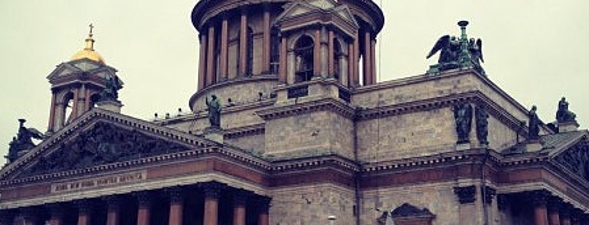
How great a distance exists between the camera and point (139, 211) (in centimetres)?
3717

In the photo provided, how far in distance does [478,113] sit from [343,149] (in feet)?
22.6

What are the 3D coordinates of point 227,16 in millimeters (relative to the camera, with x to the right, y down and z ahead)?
(-4565, -6586, 53624)

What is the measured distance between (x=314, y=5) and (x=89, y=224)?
16.0m

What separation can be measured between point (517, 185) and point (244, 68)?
20128mm

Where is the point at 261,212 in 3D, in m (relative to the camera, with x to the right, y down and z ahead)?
(-1.60, 4.90, 38.20)

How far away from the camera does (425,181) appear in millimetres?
37326

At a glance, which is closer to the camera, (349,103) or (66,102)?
(349,103)

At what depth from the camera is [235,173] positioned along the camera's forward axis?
36.8 metres

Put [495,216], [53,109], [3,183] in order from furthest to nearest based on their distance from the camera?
[53,109]
[3,183]
[495,216]

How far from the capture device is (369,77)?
5350 centimetres

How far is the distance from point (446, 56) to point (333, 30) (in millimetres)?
6076

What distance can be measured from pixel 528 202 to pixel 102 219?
22.8 meters

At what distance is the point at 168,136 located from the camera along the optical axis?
121 feet

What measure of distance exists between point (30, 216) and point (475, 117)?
24.0 m

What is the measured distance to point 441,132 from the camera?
37968 millimetres

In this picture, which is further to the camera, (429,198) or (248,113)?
(248,113)

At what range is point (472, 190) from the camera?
117 feet

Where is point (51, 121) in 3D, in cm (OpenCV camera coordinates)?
(-1613, 57, 5255)

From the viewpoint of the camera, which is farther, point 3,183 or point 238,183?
point 3,183

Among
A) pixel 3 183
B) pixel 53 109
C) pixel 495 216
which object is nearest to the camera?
pixel 495 216

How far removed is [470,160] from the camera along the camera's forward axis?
118ft

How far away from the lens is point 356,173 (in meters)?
39.2
